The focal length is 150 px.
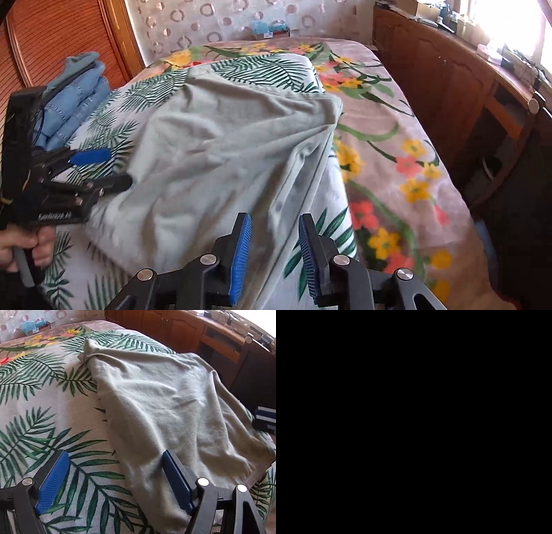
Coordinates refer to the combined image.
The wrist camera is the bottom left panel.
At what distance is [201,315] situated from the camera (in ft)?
3.093

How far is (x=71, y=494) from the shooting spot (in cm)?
10.1

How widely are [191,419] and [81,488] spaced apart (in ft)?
0.410

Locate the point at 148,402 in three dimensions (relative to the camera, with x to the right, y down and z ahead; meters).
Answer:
(0.011, -0.021, 0.159)

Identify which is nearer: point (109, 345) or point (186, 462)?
point (186, 462)

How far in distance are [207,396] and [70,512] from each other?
7.89 inches

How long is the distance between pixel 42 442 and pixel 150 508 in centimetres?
11.5

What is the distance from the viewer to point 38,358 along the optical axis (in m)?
0.210

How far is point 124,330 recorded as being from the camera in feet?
1.060

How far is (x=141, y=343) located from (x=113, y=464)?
0.840 feet

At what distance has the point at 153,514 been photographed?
0.096m

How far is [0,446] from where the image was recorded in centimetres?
10.7

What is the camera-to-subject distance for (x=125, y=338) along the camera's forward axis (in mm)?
290

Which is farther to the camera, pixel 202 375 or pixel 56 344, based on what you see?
pixel 56 344

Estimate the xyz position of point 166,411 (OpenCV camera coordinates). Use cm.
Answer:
(3.0, -1.1, 15.7)

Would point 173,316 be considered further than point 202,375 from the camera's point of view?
Yes

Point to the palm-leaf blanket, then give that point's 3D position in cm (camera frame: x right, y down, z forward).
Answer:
(23, 402), at (-14.4, -2.4, 14.6)

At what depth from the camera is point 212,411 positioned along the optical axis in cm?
16.6
